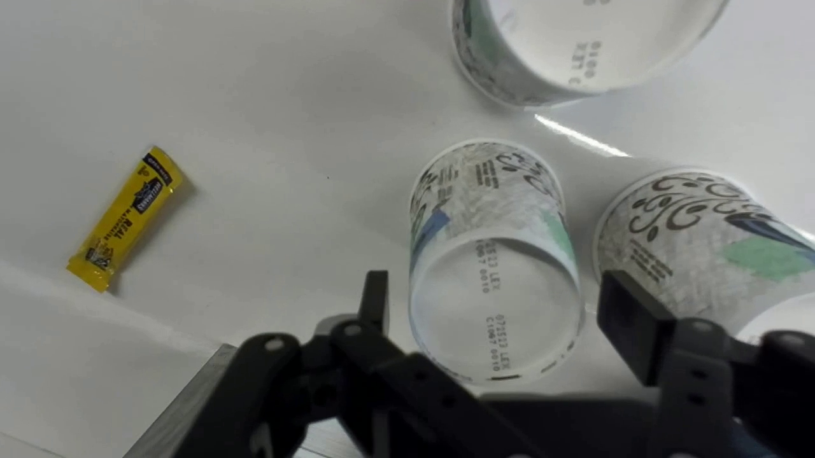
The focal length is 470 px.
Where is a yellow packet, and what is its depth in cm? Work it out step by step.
Pixel: (156, 179)
Edges: (109, 206), (142, 230)
Size in pixels = sqrt((142 - 109)**2 + (230 - 206)**2) = 41 px
Actual size ~ 2.5 cm
Distance = focal length * actual size / size in pixels = 470 * 2.5 / 41 = 28.7 cm
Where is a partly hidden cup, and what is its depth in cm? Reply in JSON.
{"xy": [689, 234], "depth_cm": 19.5}
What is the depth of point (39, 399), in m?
0.355
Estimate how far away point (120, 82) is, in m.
0.263
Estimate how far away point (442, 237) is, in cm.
16.4
